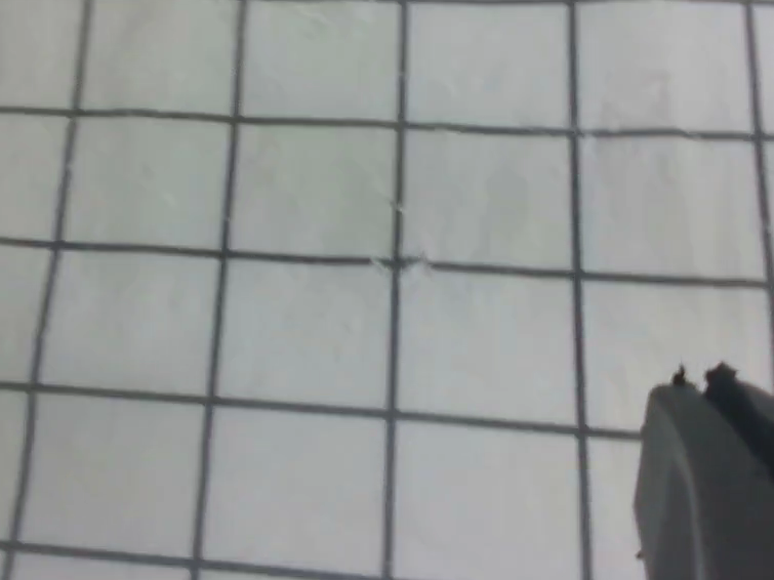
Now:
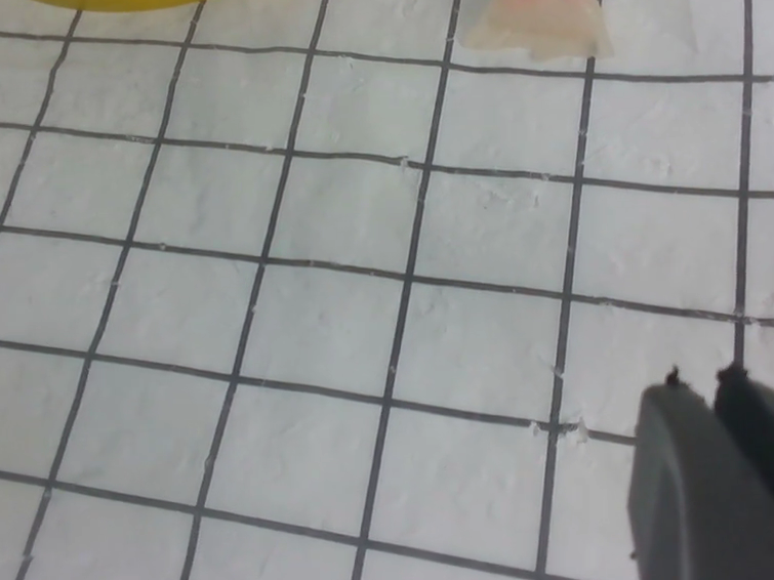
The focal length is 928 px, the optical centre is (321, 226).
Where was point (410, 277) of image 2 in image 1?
[237, 119]
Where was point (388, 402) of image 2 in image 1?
[225, 254]
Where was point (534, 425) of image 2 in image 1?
[375, 262]
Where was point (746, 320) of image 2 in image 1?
[580, 133]
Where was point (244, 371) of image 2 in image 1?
[67, 236]
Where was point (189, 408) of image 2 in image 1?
[9, 281]
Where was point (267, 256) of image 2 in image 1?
[78, 108]
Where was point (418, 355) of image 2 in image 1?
[250, 200]
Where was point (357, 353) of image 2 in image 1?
[187, 204]
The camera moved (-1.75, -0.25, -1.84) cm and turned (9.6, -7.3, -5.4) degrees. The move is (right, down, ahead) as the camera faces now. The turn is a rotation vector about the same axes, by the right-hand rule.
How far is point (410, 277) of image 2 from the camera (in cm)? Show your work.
Same point in image 1: (237, 119)
Lens distortion: small
Without the rotation = (237, 119) rotated by (-9.6, 7.3, 5.4) degrees = (359, 273)
Parallax in x = 359 - 410 = -51 px
Pixels from centre = 359 - 321 = 38 px
Depth = (focal length × move right - pixels from centre × move ahead) / parallax = (928 × (-1.75) - 38 × (-1.84)) / (-51) = (-1624 - (-69.92)) / (-51) = -1554.08 / (-51) = 30.5 cm
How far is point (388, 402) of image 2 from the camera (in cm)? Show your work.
Same point in image 1: (225, 254)
Lens distortion: small
Without the rotation = (225, 254) rotated by (-9.6, 7.3, 5.4) degrees = (333, 408)
Parallax in x = 333 - 388 = -55 px
Pixels from centre = 333 - 321 = 12 px
Depth = (focal length × move right - pixels from centre × move ahead) / parallax = (928 × (-1.75) - 12 × (-1.84)) / (-55) = (-1624 - (-22.08)) / (-55) = -1601.92 / (-55) = 29.1 cm
